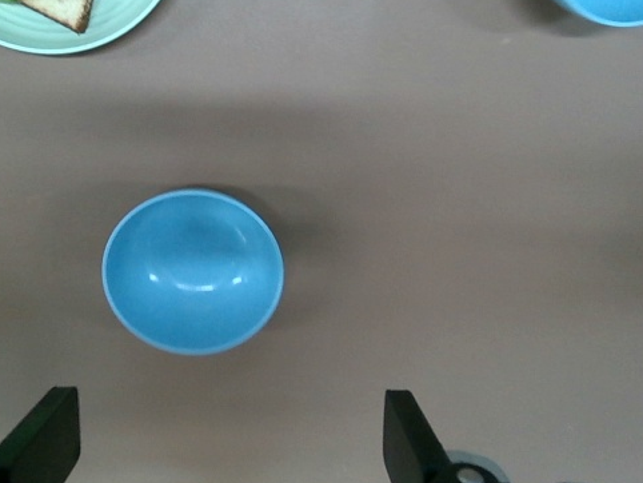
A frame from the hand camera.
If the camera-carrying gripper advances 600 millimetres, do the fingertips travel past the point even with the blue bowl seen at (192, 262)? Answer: Yes.
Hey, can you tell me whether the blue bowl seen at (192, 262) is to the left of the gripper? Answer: Yes.
